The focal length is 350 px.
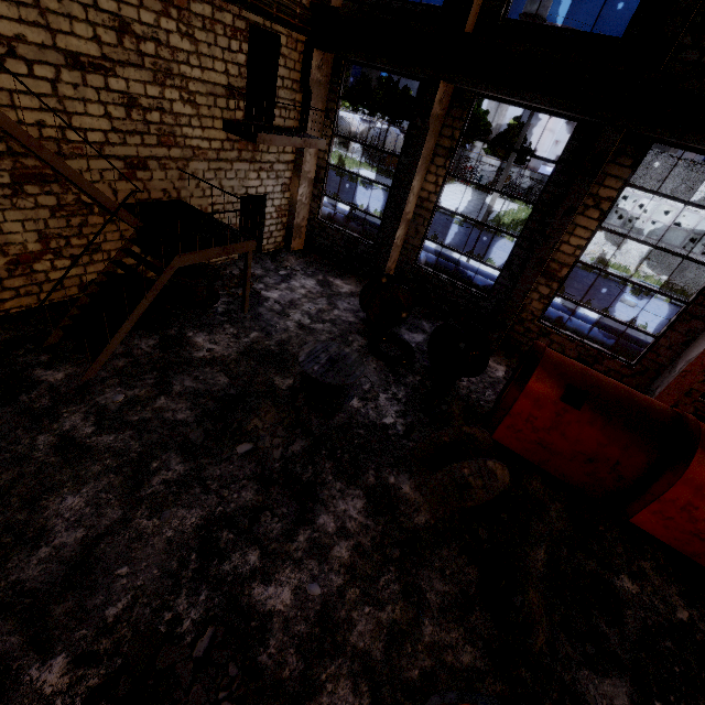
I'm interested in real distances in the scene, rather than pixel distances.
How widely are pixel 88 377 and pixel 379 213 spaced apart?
66.3 ft

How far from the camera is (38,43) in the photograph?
634 cm

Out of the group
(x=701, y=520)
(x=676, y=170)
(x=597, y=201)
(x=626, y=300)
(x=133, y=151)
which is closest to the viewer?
(x=701, y=520)

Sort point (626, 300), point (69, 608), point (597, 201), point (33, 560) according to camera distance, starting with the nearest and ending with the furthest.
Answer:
point (69, 608) < point (33, 560) < point (597, 201) < point (626, 300)

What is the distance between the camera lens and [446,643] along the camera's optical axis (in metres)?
4.86

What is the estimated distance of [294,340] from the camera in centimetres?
968

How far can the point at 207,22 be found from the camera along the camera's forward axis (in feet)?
27.4

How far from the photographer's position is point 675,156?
24.4m

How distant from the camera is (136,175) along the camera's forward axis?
872 cm

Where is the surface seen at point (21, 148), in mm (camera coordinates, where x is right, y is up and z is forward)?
(-6401, 3951, 6816)

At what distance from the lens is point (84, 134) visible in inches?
296

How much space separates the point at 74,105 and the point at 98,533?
814cm

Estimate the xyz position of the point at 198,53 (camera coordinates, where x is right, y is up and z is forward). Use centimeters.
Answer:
(-372, 723, 852)

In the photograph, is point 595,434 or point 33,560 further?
point 595,434

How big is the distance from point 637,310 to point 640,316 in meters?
1.09

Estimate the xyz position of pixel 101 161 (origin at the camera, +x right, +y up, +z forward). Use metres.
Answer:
(-5.69, 4.34, 8.00)

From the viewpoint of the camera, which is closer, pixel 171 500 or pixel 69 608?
pixel 69 608

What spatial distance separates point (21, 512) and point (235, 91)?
10.7 metres

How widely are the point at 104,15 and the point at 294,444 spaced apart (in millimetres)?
9135

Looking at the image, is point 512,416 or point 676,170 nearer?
point 512,416

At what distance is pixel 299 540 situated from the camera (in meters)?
5.50

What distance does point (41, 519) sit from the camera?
4941 mm

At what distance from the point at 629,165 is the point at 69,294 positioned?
1416 centimetres
